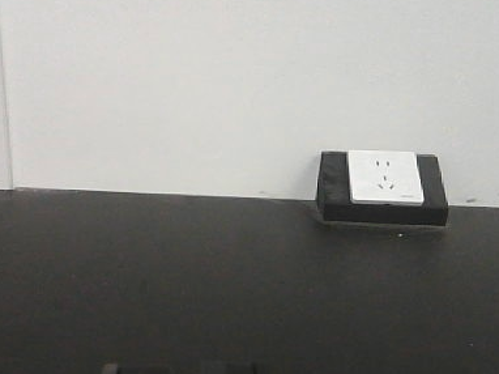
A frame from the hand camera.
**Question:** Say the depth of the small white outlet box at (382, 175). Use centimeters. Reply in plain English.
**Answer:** The small white outlet box at (382, 175) has a depth from the camera of 79.3 cm.

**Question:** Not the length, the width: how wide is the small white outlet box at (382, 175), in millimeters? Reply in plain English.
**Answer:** Width-wise, the small white outlet box at (382, 175) comes in at 85 mm.

